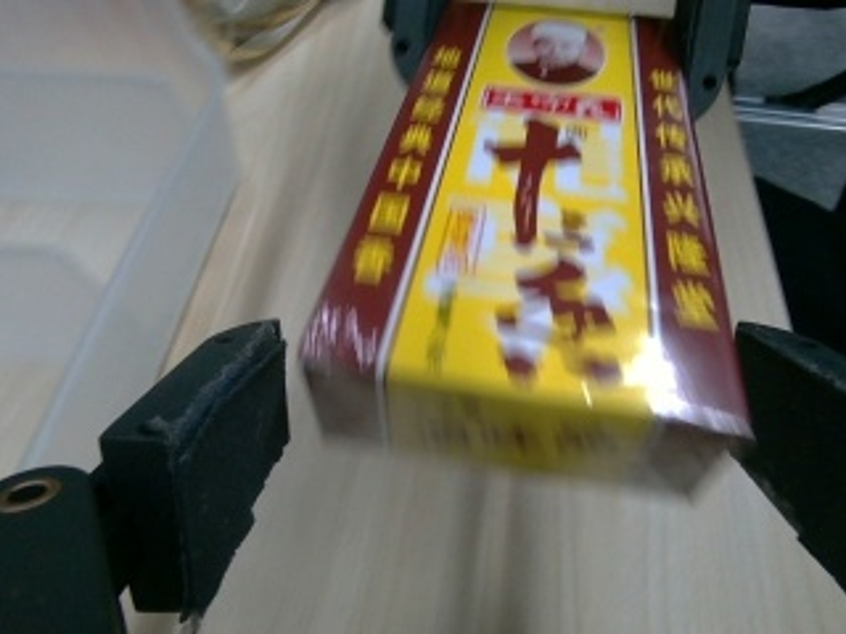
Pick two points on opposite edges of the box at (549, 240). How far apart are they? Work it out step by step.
Actual size ~ 6.0 cm
Edge pixels: (356, 219), (718, 259)
Apparent size = sqrt((718 - 356)**2 + (259 - 219)**2) = 364 px
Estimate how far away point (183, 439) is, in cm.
6.3
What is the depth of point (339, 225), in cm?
23.9
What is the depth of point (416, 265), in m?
0.091
